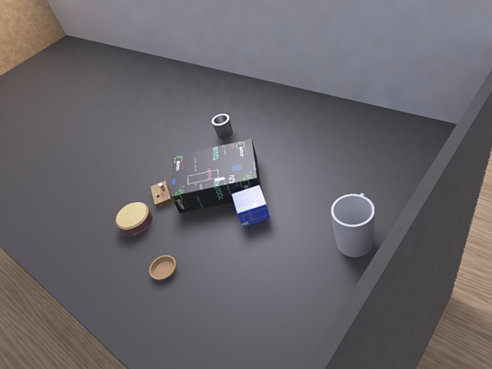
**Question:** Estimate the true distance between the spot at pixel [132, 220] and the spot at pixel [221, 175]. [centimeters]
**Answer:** 24.0

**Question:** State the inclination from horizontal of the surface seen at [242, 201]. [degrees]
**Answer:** 0

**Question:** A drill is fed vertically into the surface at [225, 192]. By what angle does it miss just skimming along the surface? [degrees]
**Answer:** 0

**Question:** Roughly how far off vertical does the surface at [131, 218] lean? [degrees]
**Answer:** 90

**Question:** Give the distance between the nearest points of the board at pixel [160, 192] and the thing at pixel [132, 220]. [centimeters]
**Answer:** 1.8

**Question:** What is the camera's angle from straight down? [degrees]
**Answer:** 46

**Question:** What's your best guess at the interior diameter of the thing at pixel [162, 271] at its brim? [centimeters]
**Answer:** 5.4

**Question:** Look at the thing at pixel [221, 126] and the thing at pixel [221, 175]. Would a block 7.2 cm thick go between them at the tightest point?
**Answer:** Yes

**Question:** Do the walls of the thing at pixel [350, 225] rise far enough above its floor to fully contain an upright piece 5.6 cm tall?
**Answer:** Yes

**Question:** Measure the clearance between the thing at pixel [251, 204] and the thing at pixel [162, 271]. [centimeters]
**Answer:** 16.6

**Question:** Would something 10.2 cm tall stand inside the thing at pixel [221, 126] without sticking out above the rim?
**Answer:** No

